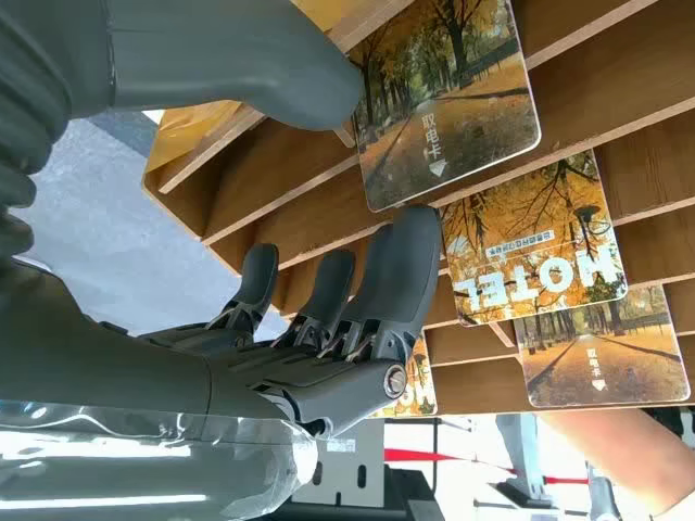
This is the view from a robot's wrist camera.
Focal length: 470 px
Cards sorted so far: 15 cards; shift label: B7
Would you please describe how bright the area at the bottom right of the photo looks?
The background at the bottom right looks very bright and washed out.
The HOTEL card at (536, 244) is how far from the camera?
5.7 inches.
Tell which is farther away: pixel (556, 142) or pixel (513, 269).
Pixel (513, 269).
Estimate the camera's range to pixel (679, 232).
5.7 inches.
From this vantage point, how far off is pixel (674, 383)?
6.1 inches.
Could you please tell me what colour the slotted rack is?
Brown
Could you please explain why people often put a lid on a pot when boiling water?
A lid keeps the heat in, so the water boils sooner and less energy is used.
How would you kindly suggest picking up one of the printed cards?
Grip it gently by its edges
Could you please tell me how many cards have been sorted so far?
15 cards
